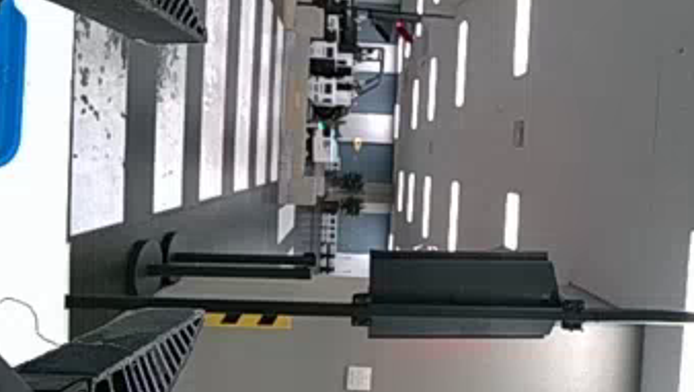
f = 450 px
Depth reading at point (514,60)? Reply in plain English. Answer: Depth: 4.27 metres.
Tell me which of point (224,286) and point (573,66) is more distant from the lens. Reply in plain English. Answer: Looks like point (573,66).
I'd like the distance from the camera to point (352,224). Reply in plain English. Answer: It's about 13.51 metres away.
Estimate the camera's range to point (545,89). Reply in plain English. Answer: I'd say 3.58 metres.
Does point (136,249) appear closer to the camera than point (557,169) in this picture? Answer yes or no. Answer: yes
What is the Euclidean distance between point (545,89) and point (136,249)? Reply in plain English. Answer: About 3.21 metres.
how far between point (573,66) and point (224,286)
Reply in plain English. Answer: Approximately 2.82 metres.
